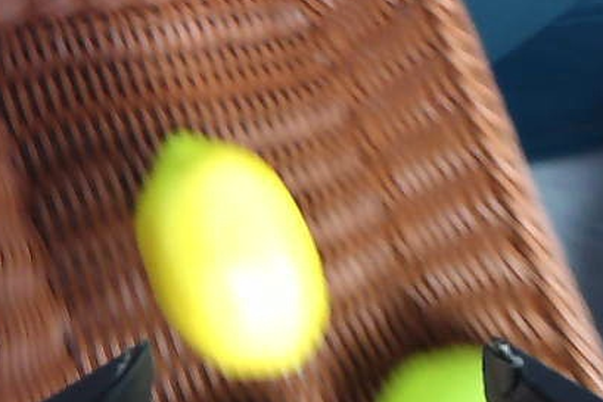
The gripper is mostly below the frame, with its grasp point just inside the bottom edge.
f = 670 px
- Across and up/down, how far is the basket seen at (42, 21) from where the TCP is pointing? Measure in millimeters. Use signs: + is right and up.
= -103, +56
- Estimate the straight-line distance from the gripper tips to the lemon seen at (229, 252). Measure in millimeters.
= 84
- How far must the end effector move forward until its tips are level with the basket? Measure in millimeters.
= 153
